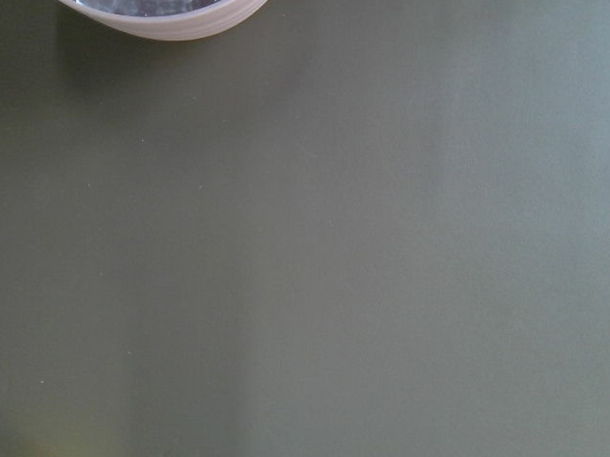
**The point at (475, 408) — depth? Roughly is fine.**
14 inches

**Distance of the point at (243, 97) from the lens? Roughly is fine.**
14 inches

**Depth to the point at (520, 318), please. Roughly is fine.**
14 inches

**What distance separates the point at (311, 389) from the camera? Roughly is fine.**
14 inches

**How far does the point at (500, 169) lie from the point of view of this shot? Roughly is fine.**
14 inches

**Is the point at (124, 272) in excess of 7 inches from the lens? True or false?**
true

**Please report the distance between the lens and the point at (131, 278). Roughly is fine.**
14 inches

